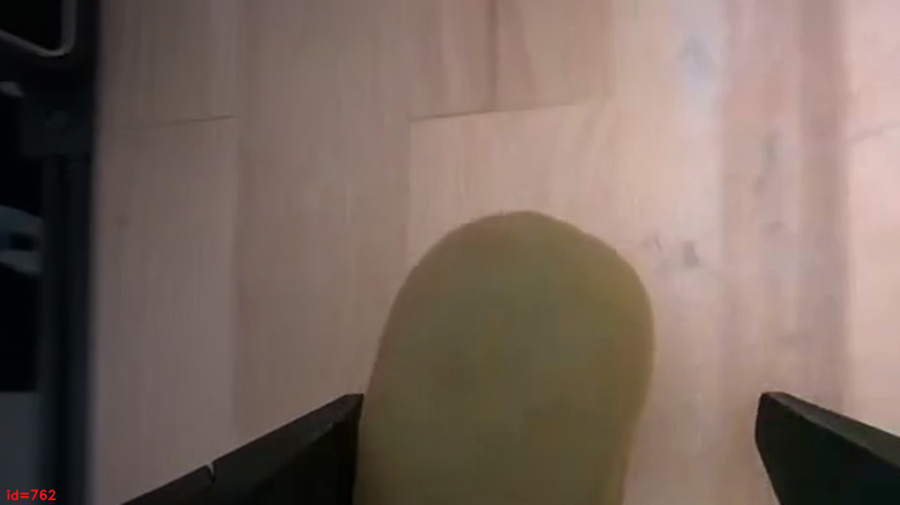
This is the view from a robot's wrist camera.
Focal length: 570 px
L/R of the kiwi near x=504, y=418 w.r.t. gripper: Left
